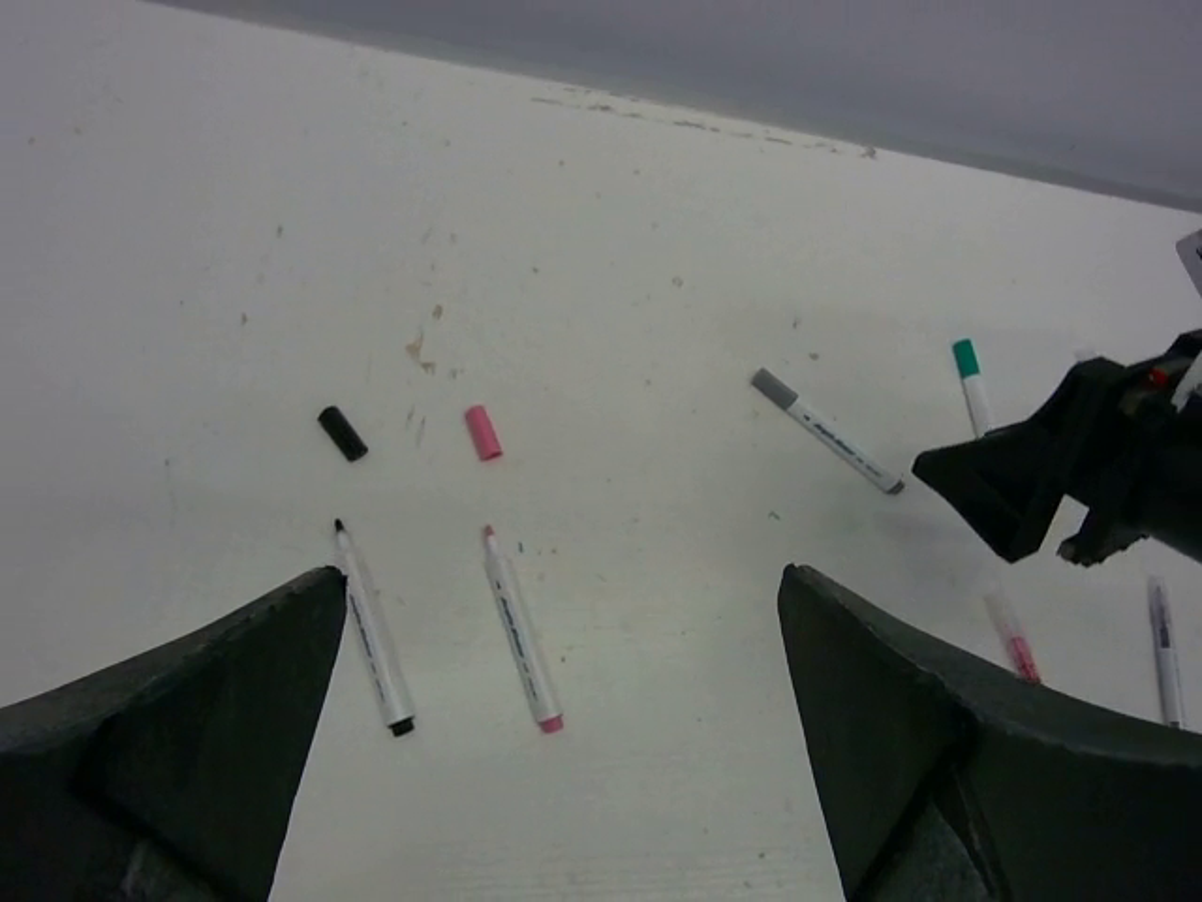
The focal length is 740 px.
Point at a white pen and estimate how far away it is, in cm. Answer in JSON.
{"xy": [395, 699], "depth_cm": 34.8}
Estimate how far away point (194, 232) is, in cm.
41.4
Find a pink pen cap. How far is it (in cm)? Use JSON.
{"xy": [481, 431], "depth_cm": 41.3}
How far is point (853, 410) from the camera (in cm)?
50.1
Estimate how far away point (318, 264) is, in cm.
42.8
